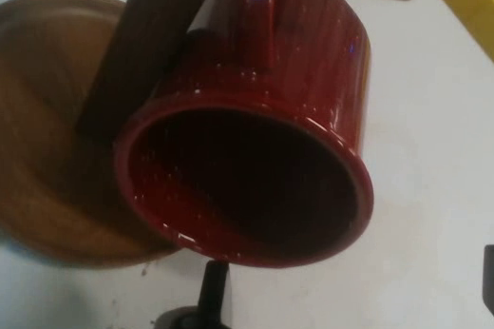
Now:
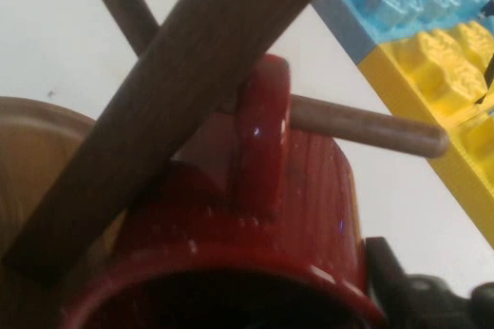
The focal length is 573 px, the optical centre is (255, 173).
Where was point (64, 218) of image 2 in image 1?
[117, 85]
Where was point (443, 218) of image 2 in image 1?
[474, 77]
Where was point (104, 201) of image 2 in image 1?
[145, 66]
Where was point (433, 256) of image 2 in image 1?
[462, 113]
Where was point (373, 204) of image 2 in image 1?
[402, 69]
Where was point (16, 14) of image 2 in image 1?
out of view
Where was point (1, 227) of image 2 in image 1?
[70, 102]
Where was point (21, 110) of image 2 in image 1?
[71, 2]
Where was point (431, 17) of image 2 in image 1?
out of view
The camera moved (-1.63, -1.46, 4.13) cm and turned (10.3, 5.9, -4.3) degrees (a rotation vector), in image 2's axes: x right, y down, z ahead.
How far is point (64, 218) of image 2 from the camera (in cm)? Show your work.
In image 1: (117, 85)
Lens distortion: small
With the camera's turn undone = (117, 85) rotated by (-10.3, -5.9, 4.3) degrees = (58, 175)
Disparity in y = 175 − 218 = -43 px
Pixels from centre = 175 − 173 = 2 px
Depth = (focal length × move down − pixels from centre × move ahead) ÷ disparity = (573 × (-1.46) − 2 × 4.13) ÷ (-43) = (-836.58 − 8.26) ÷ (-43) = -844.84 ÷ (-43) = 19.6 cm
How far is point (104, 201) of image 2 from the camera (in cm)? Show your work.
In image 1: (145, 66)
Lens distortion: small
With the camera's turn undone = (145, 66) rotated by (-10.3, -5.9, 4.3) degrees = (90, 159)
Disparity in y = 159 − 201 = -42 px
Pixels from centre = 159 − 173 = -14 px
Depth = (focal length × move down − pixels from centre × move ahead) ÷ disparity = (573 × (-1.46) − (-14) × 4.13) ÷ (-42) = (-836.58 − (-57.82)) ÷ (-42) = -778.76 ÷ (-42) = 18.5 cm
